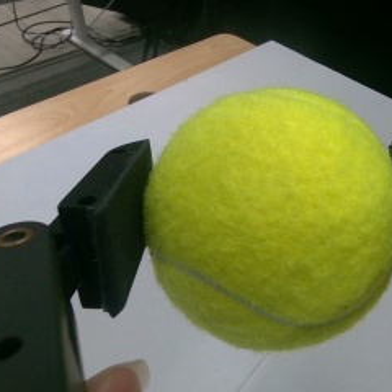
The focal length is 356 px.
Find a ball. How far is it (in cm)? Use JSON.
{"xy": [275, 214], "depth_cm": 6.0}
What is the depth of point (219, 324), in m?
0.071
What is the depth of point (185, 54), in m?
0.572
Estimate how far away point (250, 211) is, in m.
0.060
